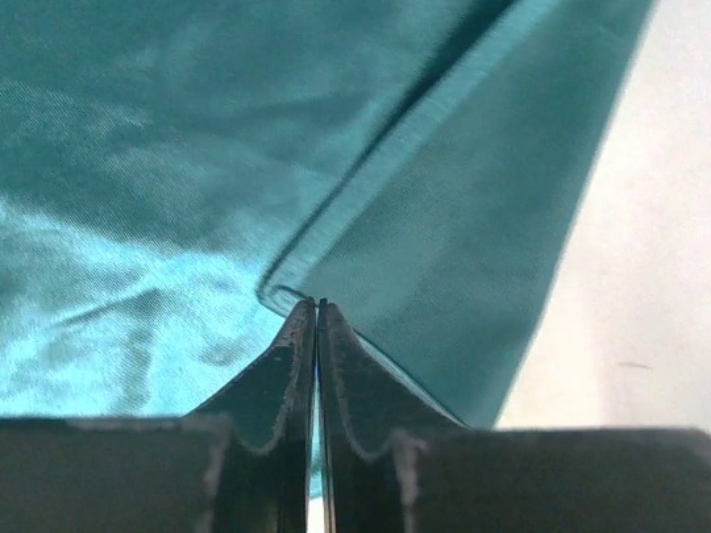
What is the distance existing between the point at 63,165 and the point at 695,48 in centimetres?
17.0

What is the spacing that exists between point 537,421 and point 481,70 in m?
0.139

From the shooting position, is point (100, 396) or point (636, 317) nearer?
point (100, 396)

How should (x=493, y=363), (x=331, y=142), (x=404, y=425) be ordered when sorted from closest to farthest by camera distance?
(x=404, y=425)
(x=331, y=142)
(x=493, y=363)

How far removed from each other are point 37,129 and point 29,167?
11 mm

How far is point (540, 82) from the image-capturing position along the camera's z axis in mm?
151

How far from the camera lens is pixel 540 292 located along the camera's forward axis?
187 millimetres

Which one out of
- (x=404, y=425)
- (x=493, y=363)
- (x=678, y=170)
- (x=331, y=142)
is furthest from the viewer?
(x=493, y=363)

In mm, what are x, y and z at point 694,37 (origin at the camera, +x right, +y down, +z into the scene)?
(89, -61, 153)

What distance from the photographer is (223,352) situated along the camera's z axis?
180 mm

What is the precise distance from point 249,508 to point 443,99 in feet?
0.414

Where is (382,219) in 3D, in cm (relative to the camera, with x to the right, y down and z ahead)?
(0.8, -1.4, 16.5)

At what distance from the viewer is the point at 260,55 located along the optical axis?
13.6cm

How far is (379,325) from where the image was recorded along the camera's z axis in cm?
18.3

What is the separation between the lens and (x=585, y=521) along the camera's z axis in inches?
1.22

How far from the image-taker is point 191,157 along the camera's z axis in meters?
0.147

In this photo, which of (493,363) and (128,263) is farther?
(493,363)

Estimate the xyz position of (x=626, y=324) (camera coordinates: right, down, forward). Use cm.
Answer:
(9.4, 2.0, 20.3)

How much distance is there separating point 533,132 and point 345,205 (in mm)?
56

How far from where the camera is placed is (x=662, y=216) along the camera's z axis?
18.1 cm

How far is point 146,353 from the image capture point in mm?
175

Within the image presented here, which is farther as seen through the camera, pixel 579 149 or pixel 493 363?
pixel 493 363

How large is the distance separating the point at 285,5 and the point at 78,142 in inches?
2.45
